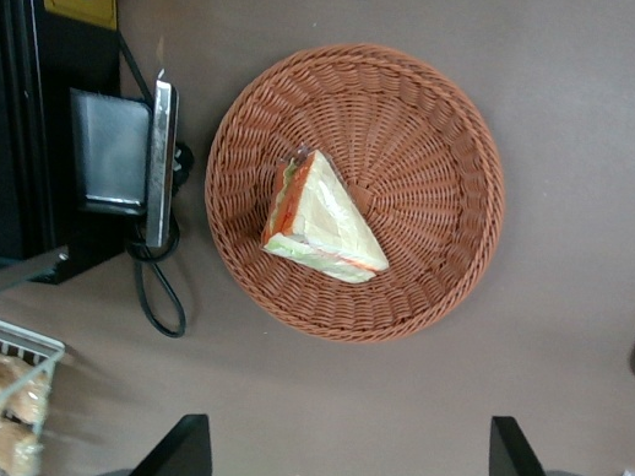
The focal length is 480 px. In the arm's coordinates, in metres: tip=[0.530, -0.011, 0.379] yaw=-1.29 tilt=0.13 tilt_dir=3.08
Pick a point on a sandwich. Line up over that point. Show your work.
Sandwich: pixel (316, 228)
Where the gripper would land: (390, 222)
Gap right in the image ≈ -0.061 m
Gap up in the image ≈ 0.012 m
Image right, in the arm's axes = (cos(yaw), sin(yaw)) = (cos(-1.29), sin(-1.29)) = (0.277, -0.961)
Image up, in the arm's axes = (-sin(yaw), cos(yaw)) = (0.961, 0.277)
Move = gap right * image right + gap up * image up = -0.061 * (0.277, -0.961) + 0.012 * (0.961, 0.277) = (-0.005, 0.062) m
New position = tip + move = (0.530, -0.011) + (-0.005, 0.062) = (0.525, 0.051) m
Length of the move = sqrt((-0.005)^2 + 0.062^2) = 0.062 m
Lined up before the move (within 0.02 m)? 0.062 >= 0.02, so no
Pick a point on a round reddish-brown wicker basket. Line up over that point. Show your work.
Round reddish-brown wicker basket: pixel (408, 142)
Where the gripper would land: (390, 222)
Gap right in the image ≈ 0.018 m
Gap up in the image ≈ 0.082 m
Image right, in the arm's axes = (cos(yaw), sin(yaw)) = (cos(-1.29), sin(-1.29)) = (0.277, -0.961)
Image up, in the arm's axes = (-sin(yaw), cos(yaw)) = (0.961, 0.277)
Move = gap right * image right + gap up * image up = 0.018 * (0.277, -0.961) + 0.082 * (0.961, 0.277) = (0.084, 0.005) m
New position = tip + move = (0.530, -0.011) + (0.084, 0.005) = (0.614, -0.006) m
Length of the move = sqrt(0.084^2 + 0.005^2) = 0.084 m
Lined up before the move (within 0.02 m)? 0.084 >= 0.02, so no
